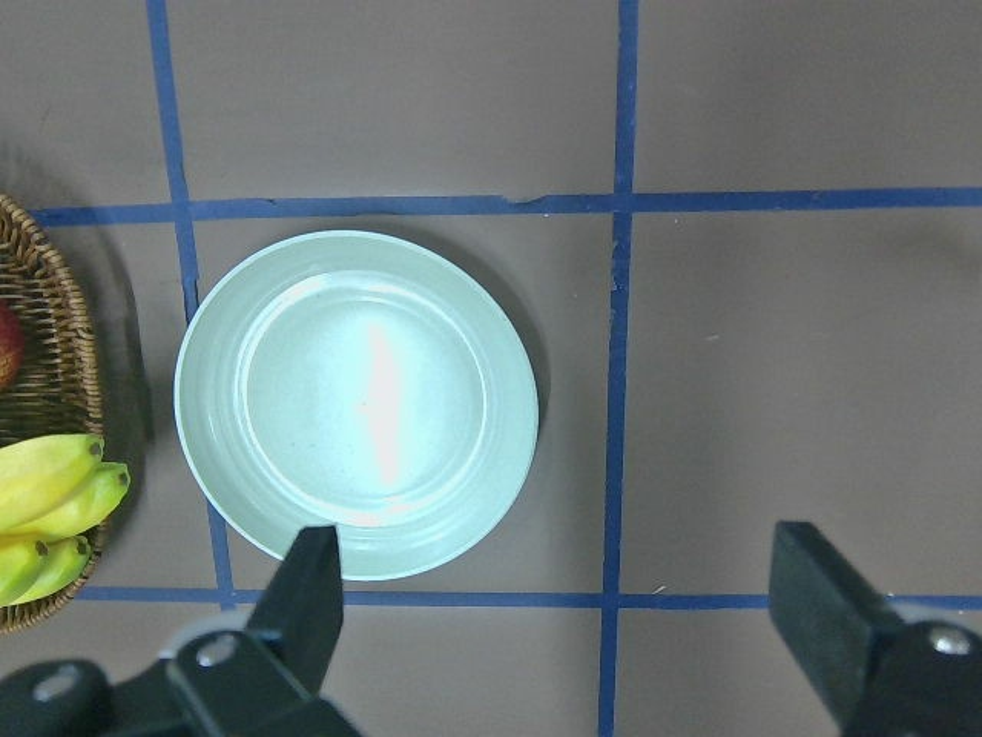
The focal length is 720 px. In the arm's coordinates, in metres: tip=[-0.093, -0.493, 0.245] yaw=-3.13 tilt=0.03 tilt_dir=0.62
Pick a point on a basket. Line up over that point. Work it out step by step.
Basket: at (52, 398)
Going straight down, the gripper lands at: (545, 336)
Gap right in the image ≈ -0.285 m
Gap up in the image ≈ -0.035 m
Image right, in the arm's axes = (cos(yaw), sin(yaw)) = (cos(-3.13), sin(-3.13)) = (-1.000, -0.012)
Image up, in the arm's axes = (-sin(yaw), cos(yaw)) = (0.012, -1.000)
Move = gap right × image right + gap up × image up = -0.285 × (-1.000, -0.012) + (-0.035) × (0.012, -1.000) = (0.285, 0.038) m
Goal = tip + move = (-0.093, -0.493) + (0.285, 0.038) = (0.192, -0.455) m
Distance to move = √(0.285² + 0.038²) = 0.288 m
Already lined up (within 0.02 m)? 0.288 ≥ 0.02, so no
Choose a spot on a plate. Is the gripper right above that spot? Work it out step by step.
Plate: at (356, 383)
Going straight down, the gripper lands at: (545, 336)
Gap right in the image ≈ -0.107 m
Gap up in the image ≈ -0.026 m
Image right, in the arm's axes = (cos(yaw), sin(yaw)) = (cos(-3.13), sin(-3.13)) = (-1.000, -0.012)
Image up, in the arm's axes = (-sin(yaw), cos(yaw)) = (0.012, -1.000)
Move = gap right × image right + gap up × image up = -0.107 × (-1.000, -0.012) + (-0.026) × (0.012, -1.000) = (0.107, 0.027) m
Goal = tip + move = (-0.093, -0.493) + (0.107, 0.027) = (0.014, -0.466) m
Distance to move = √(0.107² + 0.027²) = 0.110 m
Lined up (within 0.02 m)? 0.110 ≥ 0.02, so no
